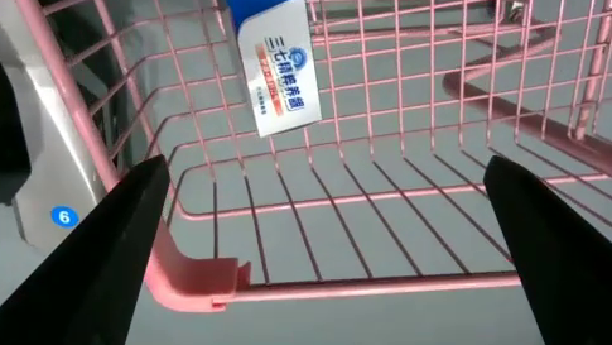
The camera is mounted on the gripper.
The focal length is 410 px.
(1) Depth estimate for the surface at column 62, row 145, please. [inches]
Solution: Approx. 27.4 inches.
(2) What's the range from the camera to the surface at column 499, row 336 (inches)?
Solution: Approx. 57.2 inches.
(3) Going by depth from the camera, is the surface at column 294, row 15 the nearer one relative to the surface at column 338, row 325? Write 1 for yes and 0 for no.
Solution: 1
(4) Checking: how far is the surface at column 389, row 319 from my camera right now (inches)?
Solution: Approx. 52.2 inches.
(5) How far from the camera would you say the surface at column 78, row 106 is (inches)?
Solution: Approx. 6.5 inches.
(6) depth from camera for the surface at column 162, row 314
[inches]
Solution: Approx. 46.3 inches.
